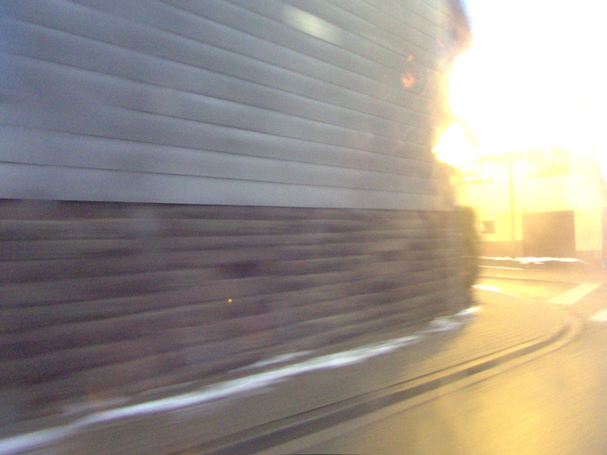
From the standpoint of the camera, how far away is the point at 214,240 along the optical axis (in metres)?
4.01

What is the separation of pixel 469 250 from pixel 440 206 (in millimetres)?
1514

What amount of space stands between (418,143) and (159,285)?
4675 mm

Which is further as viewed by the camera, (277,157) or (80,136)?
(277,157)

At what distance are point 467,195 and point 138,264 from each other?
21.7 metres

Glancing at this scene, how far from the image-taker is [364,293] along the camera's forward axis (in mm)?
5369

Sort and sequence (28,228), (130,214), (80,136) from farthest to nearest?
(130,214) > (80,136) > (28,228)

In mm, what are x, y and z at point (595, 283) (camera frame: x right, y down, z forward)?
(15056, 2774, 18427)

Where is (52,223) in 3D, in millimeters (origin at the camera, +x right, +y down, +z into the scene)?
(-2047, -27, 3175)

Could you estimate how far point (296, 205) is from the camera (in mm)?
4673

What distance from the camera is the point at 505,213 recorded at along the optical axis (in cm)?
2077

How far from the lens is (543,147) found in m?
19.7

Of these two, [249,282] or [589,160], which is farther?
[589,160]

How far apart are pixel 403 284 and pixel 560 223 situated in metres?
18.4

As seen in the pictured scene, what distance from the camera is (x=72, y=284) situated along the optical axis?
3203mm

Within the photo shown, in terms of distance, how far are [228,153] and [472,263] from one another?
18.1 feet

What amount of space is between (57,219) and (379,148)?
4158mm

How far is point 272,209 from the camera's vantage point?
4.46 m

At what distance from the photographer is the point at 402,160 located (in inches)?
236

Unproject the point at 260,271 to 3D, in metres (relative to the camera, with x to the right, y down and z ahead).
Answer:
(-0.49, 0.49, 4.36)

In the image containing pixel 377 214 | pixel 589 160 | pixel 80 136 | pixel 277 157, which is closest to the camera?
pixel 80 136

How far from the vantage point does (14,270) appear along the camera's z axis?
118 inches

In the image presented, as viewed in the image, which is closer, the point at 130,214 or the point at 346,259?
the point at 130,214
